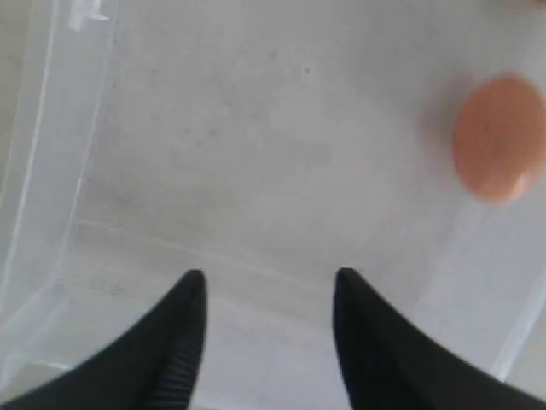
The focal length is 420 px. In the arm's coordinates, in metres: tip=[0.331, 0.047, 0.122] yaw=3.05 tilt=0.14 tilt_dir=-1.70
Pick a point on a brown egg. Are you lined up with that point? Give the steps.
Brown egg: at (499, 140)
Going straight down, the gripper lands at: (266, 195)
Error right in the picture ≈ 0.106 m
Error up in the picture ≈ 0.039 m
Picture right, in the arm's axes = (cos(yaw), sin(yaw)) = (cos(3.05), sin(3.05)) = (-0.996, 0.091)
Picture up, in the arm's axes = (-sin(yaw), cos(yaw)) = (-0.091, -0.996)
Move = error right × picture right + error up × picture up = 0.106 × (-0.996, 0.091) + 0.039 × (-0.091, -0.996) = (-0.109, -0.029) m
New position = tip + move = (0.331, 0.047) + (-0.109, -0.029) = (0.222, 0.018) m
Distance to move = √((-0.109)² + (-0.029)²) = 0.113 m
Lined up (within 0.02 m)? 0.113 ≥ 0.02, so no
